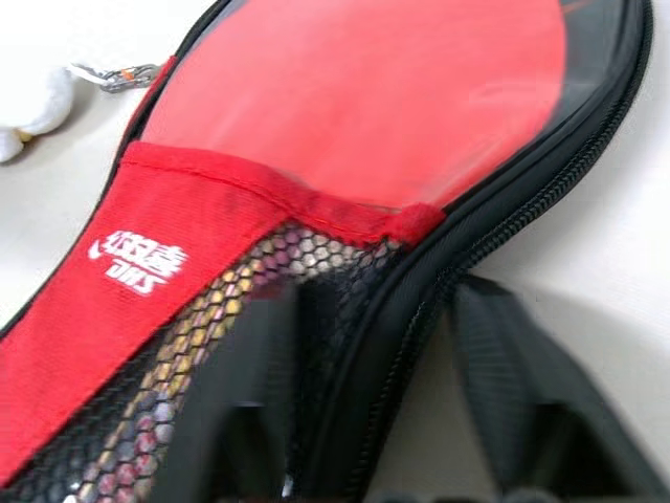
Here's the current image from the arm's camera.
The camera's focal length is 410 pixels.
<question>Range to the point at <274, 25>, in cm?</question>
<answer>14.7 cm</answer>
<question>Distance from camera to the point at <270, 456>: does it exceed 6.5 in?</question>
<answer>No</answer>
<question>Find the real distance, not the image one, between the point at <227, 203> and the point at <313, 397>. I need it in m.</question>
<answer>0.055 m</answer>
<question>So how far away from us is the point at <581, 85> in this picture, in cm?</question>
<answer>9.8 cm</answer>
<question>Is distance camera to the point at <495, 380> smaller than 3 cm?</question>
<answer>No</answer>
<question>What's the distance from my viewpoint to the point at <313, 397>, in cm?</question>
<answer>8.1 cm</answer>
